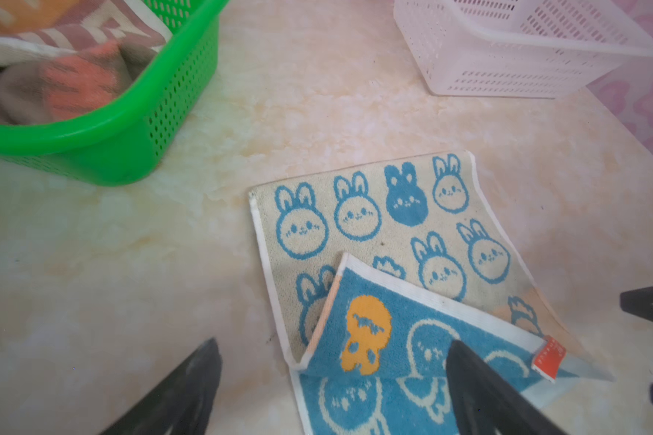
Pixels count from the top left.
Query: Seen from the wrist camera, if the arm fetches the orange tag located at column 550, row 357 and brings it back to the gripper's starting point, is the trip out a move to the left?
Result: no
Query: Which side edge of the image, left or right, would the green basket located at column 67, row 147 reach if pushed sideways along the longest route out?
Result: right
